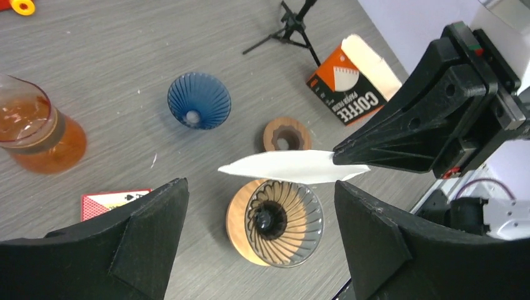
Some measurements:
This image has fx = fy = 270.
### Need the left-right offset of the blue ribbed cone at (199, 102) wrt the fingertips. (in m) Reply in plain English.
The side-to-side move that centers the gripper on the blue ribbed cone at (199, 102) is 0.109 metres to the left.

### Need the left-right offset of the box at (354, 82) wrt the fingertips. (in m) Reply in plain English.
The side-to-side move that centers the gripper on the box at (354, 82) is 0.170 metres to the right.

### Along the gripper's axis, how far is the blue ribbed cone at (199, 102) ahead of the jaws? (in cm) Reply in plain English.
The remaining forward travel before the fingers are even with the blue ribbed cone at (199, 102) is 27.8 centimetres.

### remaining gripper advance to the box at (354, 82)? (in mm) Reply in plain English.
The box at (354, 82) lies ahead of the gripper tips, along the gripper axis, by 342 millimetres.

